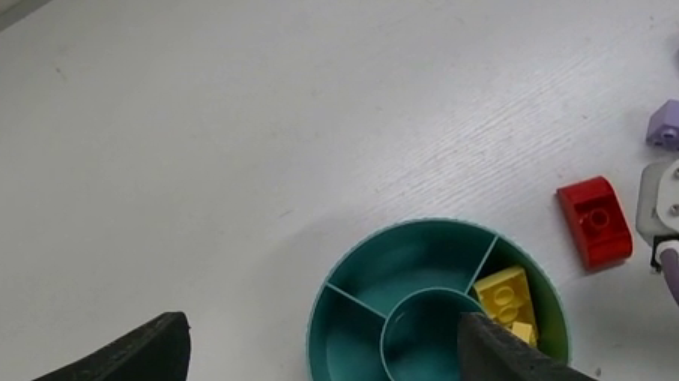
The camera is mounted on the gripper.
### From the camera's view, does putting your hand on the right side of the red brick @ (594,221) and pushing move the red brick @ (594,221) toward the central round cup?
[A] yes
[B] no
A

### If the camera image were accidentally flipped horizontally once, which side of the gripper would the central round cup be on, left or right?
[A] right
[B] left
B

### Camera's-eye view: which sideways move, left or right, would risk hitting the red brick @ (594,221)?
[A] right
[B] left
A

